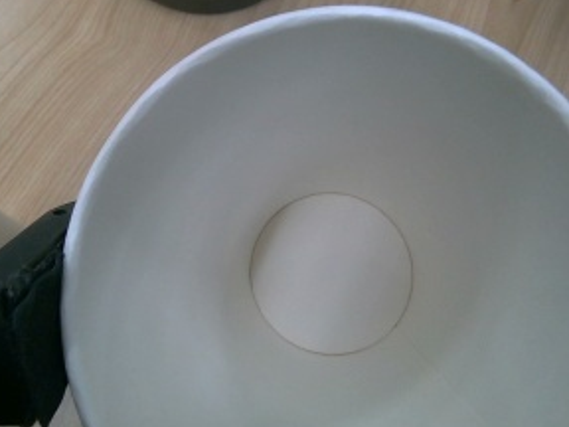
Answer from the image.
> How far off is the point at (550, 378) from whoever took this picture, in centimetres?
About 7.6 cm.
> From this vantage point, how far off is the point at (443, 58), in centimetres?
About 7.5 cm.
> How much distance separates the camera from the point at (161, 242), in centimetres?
About 9.1 cm.
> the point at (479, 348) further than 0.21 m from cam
No.
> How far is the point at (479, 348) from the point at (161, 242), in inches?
About 2.8 in.
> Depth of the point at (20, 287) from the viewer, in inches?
About 2.4 in.
